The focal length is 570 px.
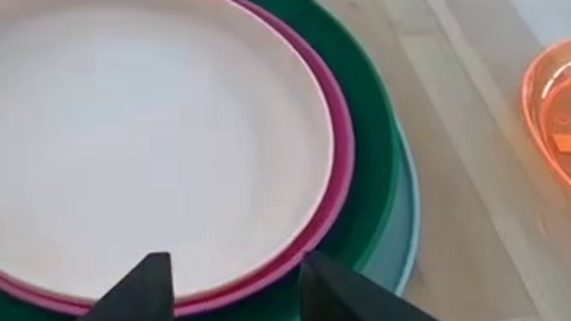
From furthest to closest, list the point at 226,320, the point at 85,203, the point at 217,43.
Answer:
the point at 217,43, the point at 85,203, the point at 226,320

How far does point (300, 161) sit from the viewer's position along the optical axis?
24.5 centimetres

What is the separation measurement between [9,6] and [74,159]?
3.40 inches

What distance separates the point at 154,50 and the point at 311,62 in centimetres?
7.7

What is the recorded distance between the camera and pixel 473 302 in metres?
0.261

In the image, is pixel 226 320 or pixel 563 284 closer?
pixel 226 320

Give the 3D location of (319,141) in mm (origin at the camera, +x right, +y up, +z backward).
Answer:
(13, 7, -247)

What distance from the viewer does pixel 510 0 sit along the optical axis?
42.0 centimetres

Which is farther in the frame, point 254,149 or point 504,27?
point 504,27

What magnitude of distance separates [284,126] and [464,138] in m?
0.114

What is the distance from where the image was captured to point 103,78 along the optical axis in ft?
0.875

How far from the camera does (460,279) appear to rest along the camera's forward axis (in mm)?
268

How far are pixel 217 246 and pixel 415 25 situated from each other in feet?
0.744

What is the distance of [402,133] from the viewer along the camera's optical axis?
31.2cm

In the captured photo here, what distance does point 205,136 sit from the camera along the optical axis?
0.857ft

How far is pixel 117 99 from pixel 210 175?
0.196 ft

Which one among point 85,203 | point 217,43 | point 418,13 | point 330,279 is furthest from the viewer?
point 418,13

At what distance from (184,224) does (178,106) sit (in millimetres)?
65

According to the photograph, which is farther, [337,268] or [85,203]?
[85,203]

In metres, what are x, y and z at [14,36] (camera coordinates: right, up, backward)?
(-0.128, 0.060, -0.258)

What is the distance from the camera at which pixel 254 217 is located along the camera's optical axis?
0.749ft

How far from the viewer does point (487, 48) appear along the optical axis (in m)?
0.381

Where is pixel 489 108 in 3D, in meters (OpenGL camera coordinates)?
(0.110, 0.028, -0.345)
